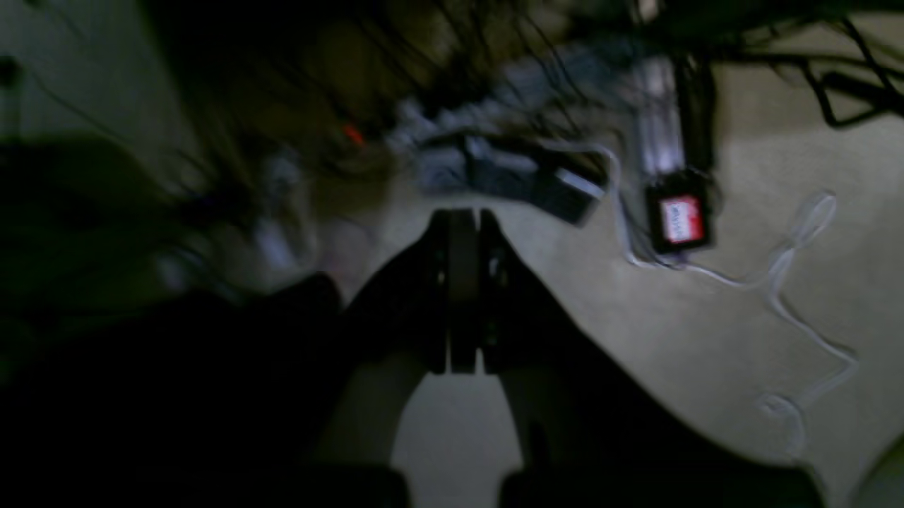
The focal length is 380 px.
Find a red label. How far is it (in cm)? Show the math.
Position in the image: (679, 219)
Endpoints: (678, 196), (685, 242)
Span in the image = sqrt((685 - 678)^2 + (242 - 196)^2) = 47 px
Actual span: about 8.4 cm
Depth = focal length * actual span / span in the image = 380 * 8.4 / 47 = 67.9 cm
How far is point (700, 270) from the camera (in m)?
0.79
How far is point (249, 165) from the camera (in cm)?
74.7
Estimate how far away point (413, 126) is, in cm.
70.7
